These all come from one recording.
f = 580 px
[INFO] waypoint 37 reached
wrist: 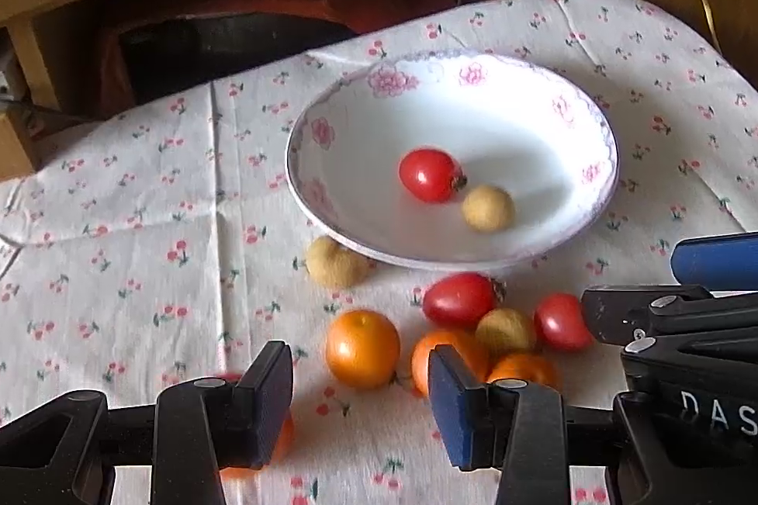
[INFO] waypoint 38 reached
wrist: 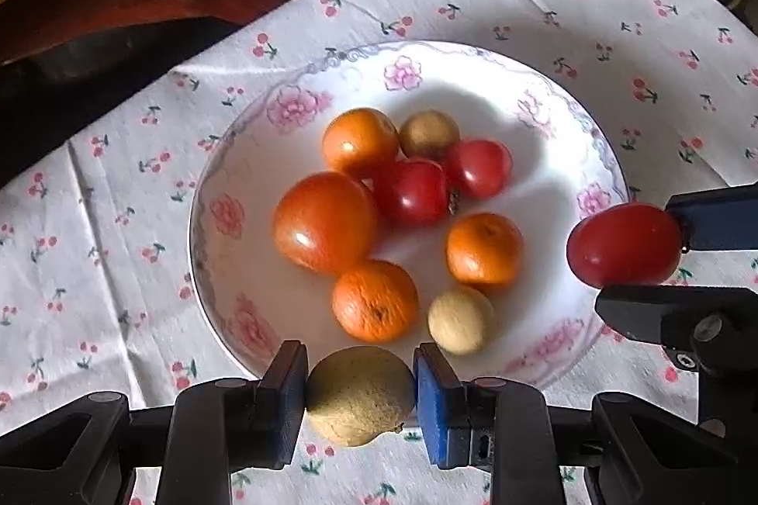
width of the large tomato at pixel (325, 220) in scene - 41 mm
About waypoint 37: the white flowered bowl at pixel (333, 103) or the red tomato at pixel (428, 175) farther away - the white flowered bowl
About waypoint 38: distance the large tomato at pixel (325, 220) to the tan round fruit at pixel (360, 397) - 93 mm
